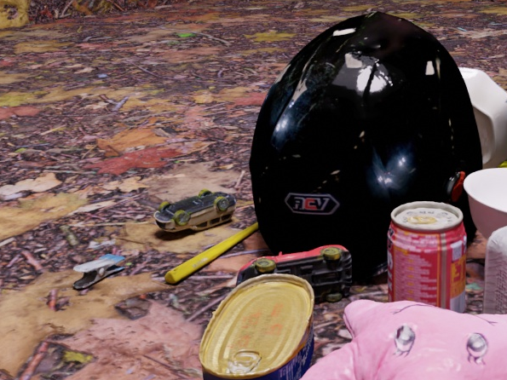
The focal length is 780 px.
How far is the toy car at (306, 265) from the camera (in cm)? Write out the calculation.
Opposite edges: (237, 273), (351, 273)
True size ≈ 10.2 cm
Apparent size = 351 − 237 = 114 px
Depth = focal length × true size / apparent size = 780 × 10.2 / 114 = 69.8 cm
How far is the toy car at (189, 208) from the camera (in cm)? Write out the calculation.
Opposite edges: (156, 224), (235, 199)
True size ≈ 9.1 cm
Apparent size = √((235 − 156)² + (224 − 199)²) = 83 px
Depth = focal length × true size / apparent size = 780 × 9.1 / 83 = 85.5 cm
